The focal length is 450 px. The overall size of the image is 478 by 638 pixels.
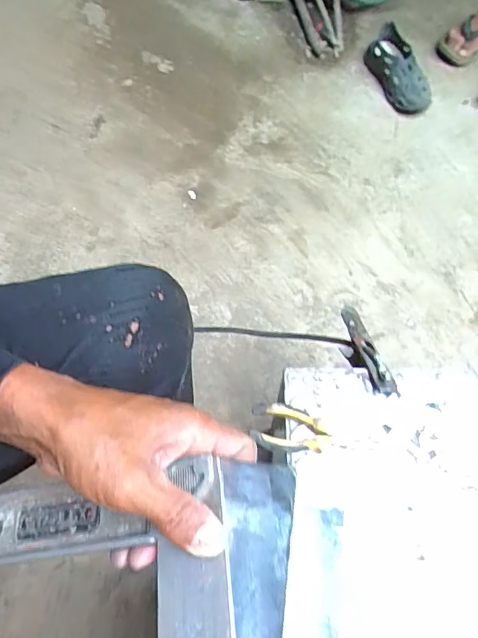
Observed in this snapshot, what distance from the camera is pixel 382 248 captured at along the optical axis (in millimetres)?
1022

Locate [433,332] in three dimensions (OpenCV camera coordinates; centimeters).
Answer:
(40.7, 2.9, 94.8)

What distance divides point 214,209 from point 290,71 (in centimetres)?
54.5

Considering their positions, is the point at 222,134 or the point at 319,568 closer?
the point at 319,568

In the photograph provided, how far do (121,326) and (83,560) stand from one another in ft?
1.953

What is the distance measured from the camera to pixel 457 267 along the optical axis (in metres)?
1.008

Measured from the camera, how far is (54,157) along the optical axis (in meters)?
1.094

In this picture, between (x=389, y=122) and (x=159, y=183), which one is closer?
(x=159, y=183)

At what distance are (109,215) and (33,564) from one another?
72.6 centimetres

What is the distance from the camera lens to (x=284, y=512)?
25.5cm

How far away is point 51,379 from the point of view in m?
0.265

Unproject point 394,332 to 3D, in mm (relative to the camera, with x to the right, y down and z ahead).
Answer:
(321, 28, 934)

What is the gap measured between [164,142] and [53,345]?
955mm

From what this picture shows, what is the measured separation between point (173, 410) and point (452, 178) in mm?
1101

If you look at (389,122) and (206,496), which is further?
(389,122)

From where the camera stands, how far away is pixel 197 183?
109.7 cm

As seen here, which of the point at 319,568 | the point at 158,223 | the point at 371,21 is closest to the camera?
the point at 319,568

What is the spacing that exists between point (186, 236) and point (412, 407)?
0.666 m

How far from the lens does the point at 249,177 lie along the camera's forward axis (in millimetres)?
1101

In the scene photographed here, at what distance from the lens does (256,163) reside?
1.133 meters

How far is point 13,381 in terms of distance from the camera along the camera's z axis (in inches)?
10.05

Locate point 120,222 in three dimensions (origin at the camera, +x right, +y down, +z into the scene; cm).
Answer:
(-27.9, -22.8, 107.1)

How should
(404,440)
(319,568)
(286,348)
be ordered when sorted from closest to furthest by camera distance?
1. (319,568)
2. (404,440)
3. (286,348)
